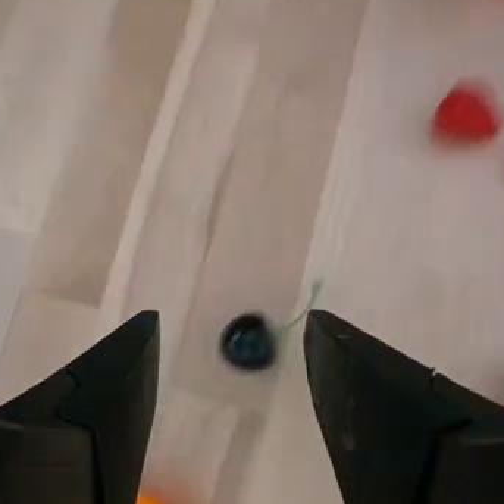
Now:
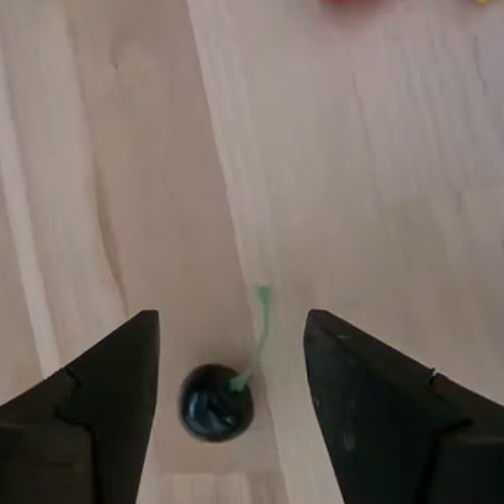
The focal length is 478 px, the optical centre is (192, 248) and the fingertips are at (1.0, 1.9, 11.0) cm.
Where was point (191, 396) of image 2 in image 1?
[238, 329]
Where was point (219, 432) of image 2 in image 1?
[249, 360]
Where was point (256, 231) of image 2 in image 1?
[327, 246]
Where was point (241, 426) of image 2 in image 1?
[266, 362]
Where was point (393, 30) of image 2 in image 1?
[464, 167]
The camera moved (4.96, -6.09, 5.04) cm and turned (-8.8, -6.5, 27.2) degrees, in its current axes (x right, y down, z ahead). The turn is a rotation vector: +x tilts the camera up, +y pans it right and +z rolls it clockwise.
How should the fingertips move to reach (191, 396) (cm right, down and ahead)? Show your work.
Match in image 1: (238, 329)
Lens distortion: small
Corrected for the turn = (238, 329) rotated by (8.8, 6.5, -27.2) degrees = (306, 215)
Shift in y = 215 − 396 = -181 px
Pixels from centre = 215 − 248 = -33 px
Depth = (focal length × move down − pixels from centre × move ahead) / shift = (478 × (-6.09) − (-33) × 5.04) / (-181) = (-2911.02 − (-166.32)) / (-181) = -2744.7 / (-181) = 15.2 cm
Right of the camera = (x − centre x) × depth / focal length = (191 − 192) × 15.2 / 478 = 0.0 cm
Down from the camera = (y − centre y) × depth / focal length = (396 − 248) × 15.2 / 478 = 4.7 cm
From the fingertips = (right, down, depth) − fingertips = (0.0, 4.7, 15.2) − (1.0, 1.9, 11.0) = (-1.0, 2.8, 4.2) cm
Would the fingertips close on that exact spot? no
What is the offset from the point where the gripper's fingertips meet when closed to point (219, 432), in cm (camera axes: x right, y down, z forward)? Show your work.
Match in image 1: (249, 360)
Lens distortion: small
Corrected for the turn = (249, 360) rotated by (8.8, 6.5, -27.2) degrees = (330, 238)
Shift in y = 238 − 432 = -194 px
Pixels from centre = 238 − 248 = -10 px
Depth = (focal length × move down − pixels from centre × move ahead) / shift = (478 × (-6.09) − (-10) × 5.04) / (-194) = (-2911.02 − (-50.4)) / (-194) = -2860.62 / (-194) = 14.7 cm
Right of the camera = (x − centre x) × depth / focal length = (219 − 192) × 14.7 / 478 = 0.8 cm
Down from the camera = (y − centre y) × depth / focal length = (432 − 248) × 14.7 / 478 = 5.7 cm
From the fingertips = (right, down, depth) − fingertips = (0.8, 5.7, 14.7) − (1.0, 1.9, 11.0) = (-0.2, 3.8, 3.7) cm
Would the fingertips close on that exact spot? no
